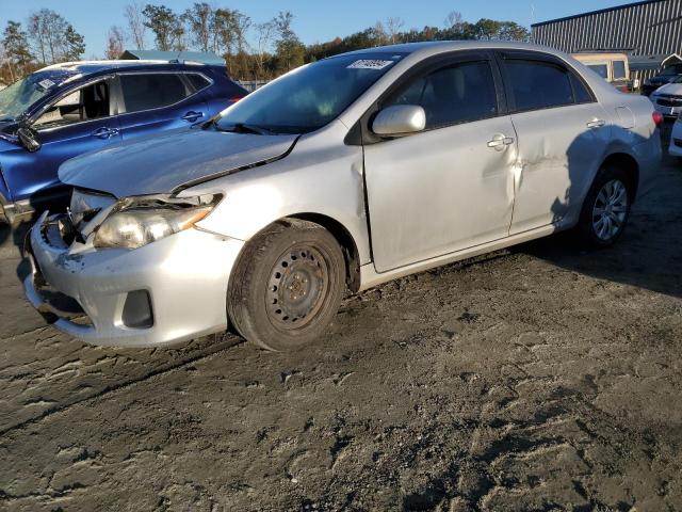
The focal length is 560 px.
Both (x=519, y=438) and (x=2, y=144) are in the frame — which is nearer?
(x=519, y=438)

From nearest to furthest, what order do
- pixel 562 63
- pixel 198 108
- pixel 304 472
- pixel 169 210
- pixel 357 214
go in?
pixel 304 472, pixel 169 210, pixel 357 214, pixel 562 63, pixel 198 108

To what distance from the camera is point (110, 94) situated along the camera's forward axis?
5.89m

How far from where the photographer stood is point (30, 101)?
579 centimetres

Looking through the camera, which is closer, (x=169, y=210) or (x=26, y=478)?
(x=26, y=478)

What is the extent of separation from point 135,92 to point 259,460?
195 inches

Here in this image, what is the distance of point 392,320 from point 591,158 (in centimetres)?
205

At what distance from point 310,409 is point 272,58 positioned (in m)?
32.3

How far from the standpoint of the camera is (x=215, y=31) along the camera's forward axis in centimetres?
3089

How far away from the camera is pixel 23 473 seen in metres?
2.24

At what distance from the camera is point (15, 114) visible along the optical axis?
5.67 m

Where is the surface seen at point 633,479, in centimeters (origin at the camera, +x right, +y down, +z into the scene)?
(110, 84, 211)

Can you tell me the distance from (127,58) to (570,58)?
59.3 ft

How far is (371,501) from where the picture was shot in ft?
6.68

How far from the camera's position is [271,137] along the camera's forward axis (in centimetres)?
317

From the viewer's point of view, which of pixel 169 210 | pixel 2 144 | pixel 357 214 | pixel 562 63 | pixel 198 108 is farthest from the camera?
pixel 198 108

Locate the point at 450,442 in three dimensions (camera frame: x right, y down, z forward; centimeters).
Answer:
(46, 78, 234)

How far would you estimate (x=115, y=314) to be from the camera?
2662mm

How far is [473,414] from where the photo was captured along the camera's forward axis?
2.52 metres

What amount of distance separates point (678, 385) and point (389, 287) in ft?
6.17

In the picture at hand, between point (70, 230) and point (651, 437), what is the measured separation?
9.97ft

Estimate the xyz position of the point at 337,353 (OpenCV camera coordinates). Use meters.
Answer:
(-0.02, 0.54, 3.12)

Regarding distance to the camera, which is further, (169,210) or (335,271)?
(335,271)
